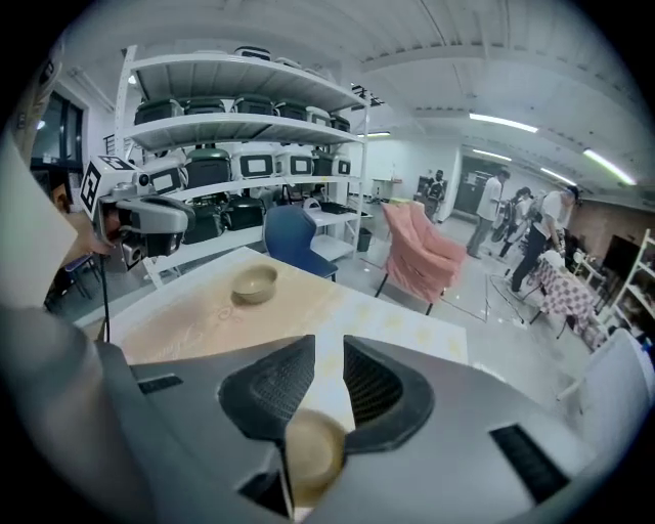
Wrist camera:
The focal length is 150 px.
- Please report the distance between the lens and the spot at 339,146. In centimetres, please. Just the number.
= 166.1
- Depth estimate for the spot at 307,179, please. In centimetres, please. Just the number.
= 116.7
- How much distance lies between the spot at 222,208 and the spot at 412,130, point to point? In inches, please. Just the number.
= 221.0
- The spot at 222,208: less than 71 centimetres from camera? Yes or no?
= no
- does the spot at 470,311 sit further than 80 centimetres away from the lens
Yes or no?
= yes
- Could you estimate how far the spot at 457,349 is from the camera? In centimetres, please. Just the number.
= 23.5
